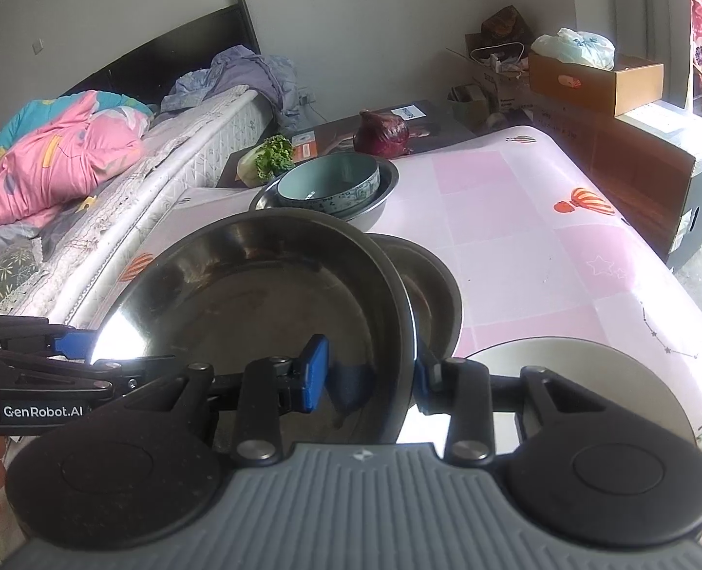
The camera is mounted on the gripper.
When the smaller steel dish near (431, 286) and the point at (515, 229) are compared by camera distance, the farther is the point at (515, 229).
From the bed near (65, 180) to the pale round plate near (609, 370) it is 99.5 cm.
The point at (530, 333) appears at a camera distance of 24.5 cm.
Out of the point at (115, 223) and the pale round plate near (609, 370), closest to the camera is the pale round plate near (609, 370).
